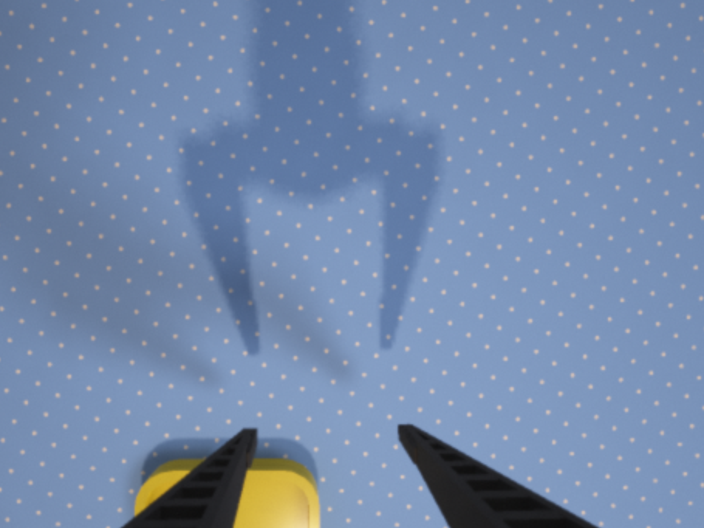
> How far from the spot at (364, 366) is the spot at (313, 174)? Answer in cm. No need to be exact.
Roughly 11cm
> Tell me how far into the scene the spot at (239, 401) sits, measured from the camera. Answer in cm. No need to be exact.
Roughly 19cm
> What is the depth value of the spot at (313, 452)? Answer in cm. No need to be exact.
Roughly 19cm
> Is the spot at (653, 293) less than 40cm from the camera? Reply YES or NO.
YES
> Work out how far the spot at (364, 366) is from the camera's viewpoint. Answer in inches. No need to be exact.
Roughly 8in
